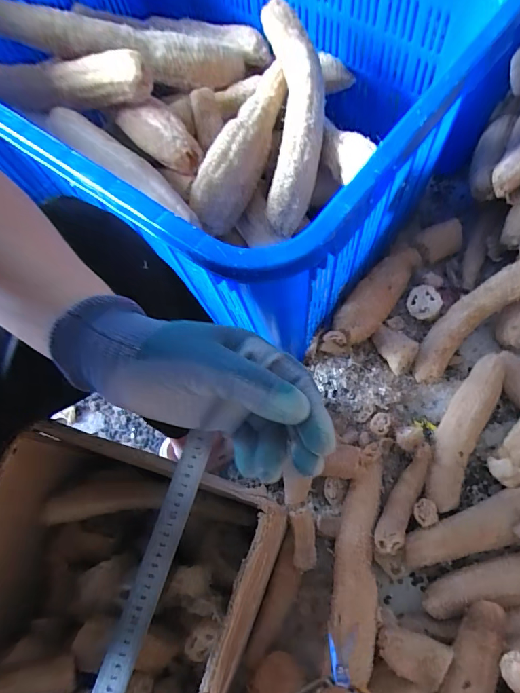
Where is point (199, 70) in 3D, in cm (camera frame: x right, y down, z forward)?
(-9.0, -46.4, 82.9)

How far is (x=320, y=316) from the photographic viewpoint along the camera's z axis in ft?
2.272

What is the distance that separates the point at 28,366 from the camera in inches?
16.54

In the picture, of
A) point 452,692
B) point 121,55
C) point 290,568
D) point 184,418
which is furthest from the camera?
point 121,55

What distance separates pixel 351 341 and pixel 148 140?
0.455 m

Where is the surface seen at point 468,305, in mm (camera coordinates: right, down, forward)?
(384, -69, 702)

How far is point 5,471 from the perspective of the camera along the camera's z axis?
43.0 cm

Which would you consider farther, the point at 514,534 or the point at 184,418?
the point at 514,534

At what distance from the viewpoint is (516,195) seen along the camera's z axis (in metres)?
0.704

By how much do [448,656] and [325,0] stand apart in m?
1.074

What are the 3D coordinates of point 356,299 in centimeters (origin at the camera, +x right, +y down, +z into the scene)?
(18.1, -7.4, 72.5)

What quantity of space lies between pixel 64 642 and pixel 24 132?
0.575m

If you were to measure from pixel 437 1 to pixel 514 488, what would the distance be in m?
0.739

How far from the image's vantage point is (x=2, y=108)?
0.533m

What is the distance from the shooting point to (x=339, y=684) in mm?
407

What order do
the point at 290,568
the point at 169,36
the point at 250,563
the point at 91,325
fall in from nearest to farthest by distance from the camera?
the point at 91,325 → the point at 250,563 → the point at 290,568 → the point at 169,36

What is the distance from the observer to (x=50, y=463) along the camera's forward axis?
48.6cm

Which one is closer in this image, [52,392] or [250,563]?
[250,563]

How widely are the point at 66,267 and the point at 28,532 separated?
379 millimetres

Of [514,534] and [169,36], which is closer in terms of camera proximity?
[514,534]

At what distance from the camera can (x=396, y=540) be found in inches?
20.97

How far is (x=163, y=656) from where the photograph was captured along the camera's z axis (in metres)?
0.411

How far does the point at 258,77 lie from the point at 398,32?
23.6 cm
